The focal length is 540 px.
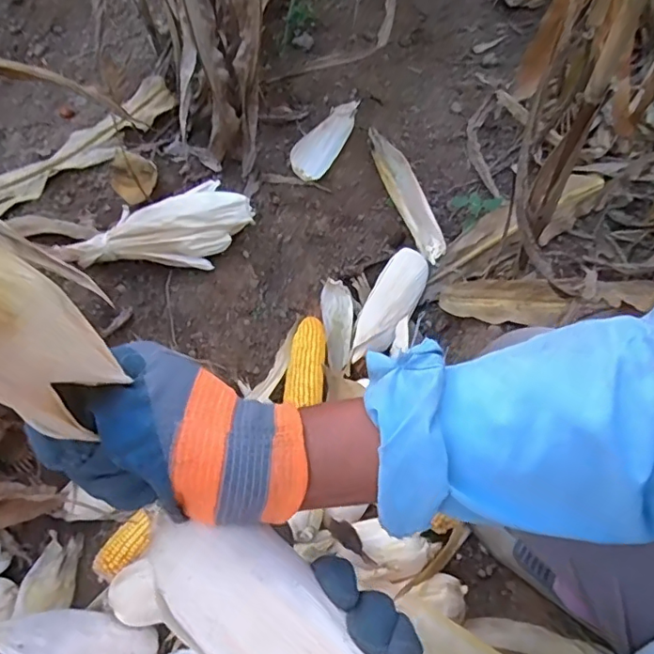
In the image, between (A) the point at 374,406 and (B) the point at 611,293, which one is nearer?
(A) the point at 374,406

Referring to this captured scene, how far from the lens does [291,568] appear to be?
10.52 inches

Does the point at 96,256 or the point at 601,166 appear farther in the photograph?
the point at 601,166

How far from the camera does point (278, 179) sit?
0.896m

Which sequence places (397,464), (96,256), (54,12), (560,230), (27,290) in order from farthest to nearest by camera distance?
(54,12) > (560,230) > (96,256) > (397,464) > (27,290)

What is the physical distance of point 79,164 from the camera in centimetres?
91.9

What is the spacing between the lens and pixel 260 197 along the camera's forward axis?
2.924ft

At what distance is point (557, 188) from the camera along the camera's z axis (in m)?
0.646

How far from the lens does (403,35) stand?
3.380 feet

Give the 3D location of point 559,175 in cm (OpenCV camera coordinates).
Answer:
(27.3, -17.8, 62.8)

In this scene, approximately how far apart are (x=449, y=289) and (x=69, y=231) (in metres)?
0.601

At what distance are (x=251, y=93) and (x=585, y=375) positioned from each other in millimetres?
689

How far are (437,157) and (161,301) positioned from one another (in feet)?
1.793

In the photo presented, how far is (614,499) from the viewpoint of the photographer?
261 mm

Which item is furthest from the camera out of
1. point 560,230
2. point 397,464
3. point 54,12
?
point 54,12

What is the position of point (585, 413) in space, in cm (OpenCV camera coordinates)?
(12.0, 4.0, 24.9)

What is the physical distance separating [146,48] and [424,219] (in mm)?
640

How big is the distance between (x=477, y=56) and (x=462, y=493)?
1.052 m

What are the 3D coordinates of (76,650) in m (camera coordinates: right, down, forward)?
(-0.264, 0.342, 0.566)

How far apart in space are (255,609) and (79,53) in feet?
3.973

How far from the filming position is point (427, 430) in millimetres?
241

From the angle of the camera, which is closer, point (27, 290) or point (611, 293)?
point (27, 290)

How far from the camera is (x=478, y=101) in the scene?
1.025 m
